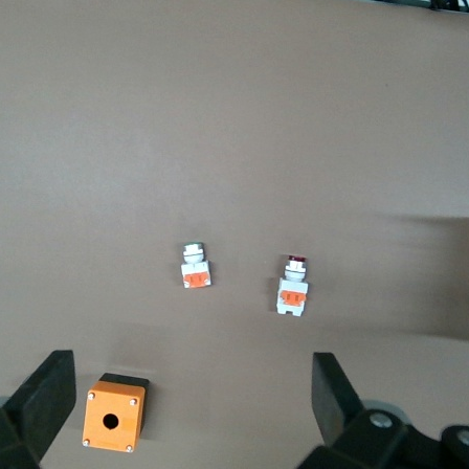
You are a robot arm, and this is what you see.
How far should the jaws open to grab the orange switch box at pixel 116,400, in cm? 7.6 cm
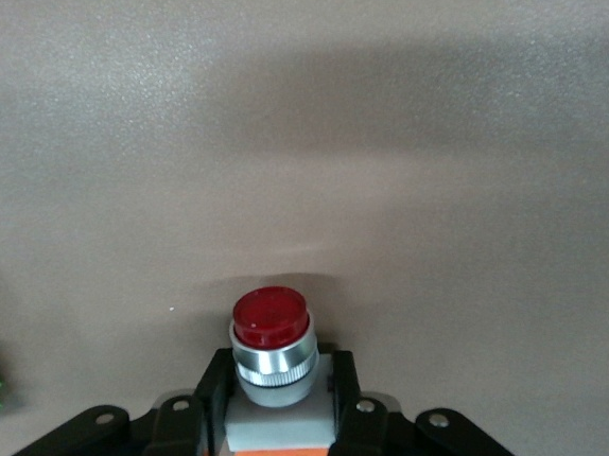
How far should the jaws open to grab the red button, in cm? 2.3 cm
